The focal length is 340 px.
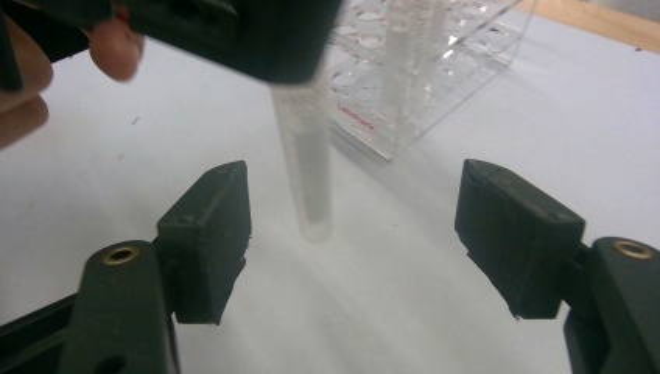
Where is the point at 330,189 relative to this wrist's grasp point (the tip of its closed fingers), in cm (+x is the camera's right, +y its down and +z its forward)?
(-0.8, -0.5, 11.3)

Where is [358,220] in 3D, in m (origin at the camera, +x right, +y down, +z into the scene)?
(0.018, 0.021, 0.214)

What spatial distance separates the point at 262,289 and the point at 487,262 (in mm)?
136

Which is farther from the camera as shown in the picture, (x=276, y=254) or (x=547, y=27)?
(x=547, y=27)

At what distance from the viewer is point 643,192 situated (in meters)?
0.21

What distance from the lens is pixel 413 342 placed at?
6.70 inches

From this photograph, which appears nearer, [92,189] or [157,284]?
[157,284]

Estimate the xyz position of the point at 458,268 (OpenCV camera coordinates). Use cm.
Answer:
(7.3, 4.6, 19.1)

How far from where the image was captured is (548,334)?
0.17 metres

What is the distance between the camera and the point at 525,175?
8.87 inches

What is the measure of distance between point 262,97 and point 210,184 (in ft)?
0.73

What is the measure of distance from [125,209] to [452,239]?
216 millimetres

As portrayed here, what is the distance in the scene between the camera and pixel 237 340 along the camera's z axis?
17.6cm

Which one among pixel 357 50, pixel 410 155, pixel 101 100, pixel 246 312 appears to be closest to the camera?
pixel 246 312

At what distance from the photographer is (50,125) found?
11.38 inches

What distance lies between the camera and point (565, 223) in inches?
2.73

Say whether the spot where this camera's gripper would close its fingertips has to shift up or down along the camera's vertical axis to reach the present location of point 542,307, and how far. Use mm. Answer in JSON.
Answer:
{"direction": "down", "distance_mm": 21}

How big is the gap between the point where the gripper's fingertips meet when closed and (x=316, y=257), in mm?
97

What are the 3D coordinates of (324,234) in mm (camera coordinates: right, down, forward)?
(-3, 29, 210)

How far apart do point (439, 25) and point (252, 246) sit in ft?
0.56

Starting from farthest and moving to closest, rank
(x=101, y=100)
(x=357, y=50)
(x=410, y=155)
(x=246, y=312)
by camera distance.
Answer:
(x=101, y=100) → (x=410, y=155) → (x=357, y=50) → (x=246, y=312)

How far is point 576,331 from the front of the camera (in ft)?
0.22

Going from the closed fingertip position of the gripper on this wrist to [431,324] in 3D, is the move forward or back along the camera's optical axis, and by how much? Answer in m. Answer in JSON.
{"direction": "forward", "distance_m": 0.062}

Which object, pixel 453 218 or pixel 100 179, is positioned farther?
pixel 100 179

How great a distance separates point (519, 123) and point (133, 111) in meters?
0.32

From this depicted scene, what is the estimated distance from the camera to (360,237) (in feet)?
0.68

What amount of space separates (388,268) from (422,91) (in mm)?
113
